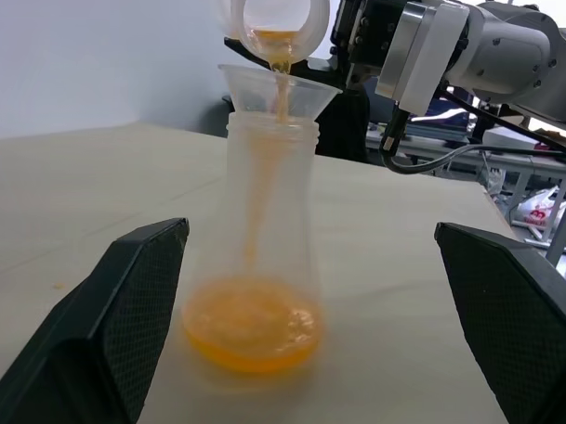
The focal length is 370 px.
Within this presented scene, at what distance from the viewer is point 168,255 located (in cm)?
8.6

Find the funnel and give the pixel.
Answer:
(280,87)

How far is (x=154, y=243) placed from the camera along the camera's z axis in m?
0.078

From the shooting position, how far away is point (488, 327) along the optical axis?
75 millimetres

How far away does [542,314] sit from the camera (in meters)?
0.062

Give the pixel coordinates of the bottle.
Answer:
(262,255)

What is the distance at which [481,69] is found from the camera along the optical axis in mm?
218

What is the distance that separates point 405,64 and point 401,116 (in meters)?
0.030

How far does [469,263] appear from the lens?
8.4 centimetres

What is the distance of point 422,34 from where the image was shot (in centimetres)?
17.4

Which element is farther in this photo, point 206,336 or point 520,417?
point 206,336

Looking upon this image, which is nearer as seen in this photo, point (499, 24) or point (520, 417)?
point (520, 417)

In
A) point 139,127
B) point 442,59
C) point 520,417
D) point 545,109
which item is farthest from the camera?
point 139,127

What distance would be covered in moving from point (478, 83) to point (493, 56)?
0.019 meters

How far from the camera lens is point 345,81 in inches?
9.06

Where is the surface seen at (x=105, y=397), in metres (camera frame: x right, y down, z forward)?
(-0.030, 0.032, 0.062)

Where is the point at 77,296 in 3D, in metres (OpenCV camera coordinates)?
(-0.035, 0.014, 0.062)

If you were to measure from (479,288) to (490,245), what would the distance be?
0.036ft

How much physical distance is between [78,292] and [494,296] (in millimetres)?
79
